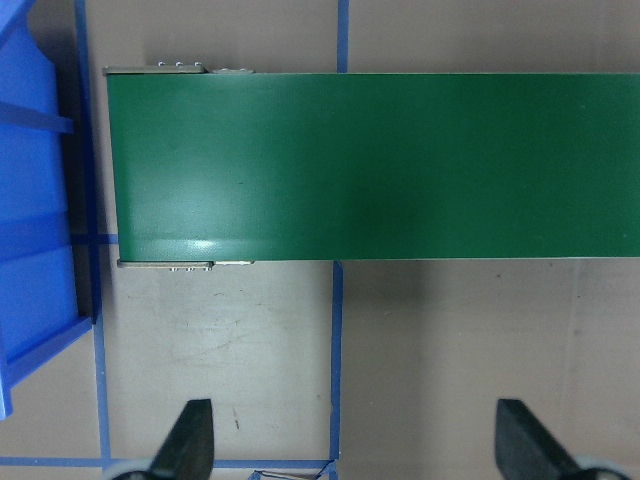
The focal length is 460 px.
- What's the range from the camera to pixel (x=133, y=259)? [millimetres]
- 388 mm
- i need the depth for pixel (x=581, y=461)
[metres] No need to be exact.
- 0.50 m
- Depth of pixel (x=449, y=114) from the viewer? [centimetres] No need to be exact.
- 37 cm
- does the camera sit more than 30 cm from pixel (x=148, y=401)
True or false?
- true
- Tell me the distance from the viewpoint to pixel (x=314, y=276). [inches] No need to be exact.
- 18 in
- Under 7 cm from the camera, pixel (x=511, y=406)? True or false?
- false
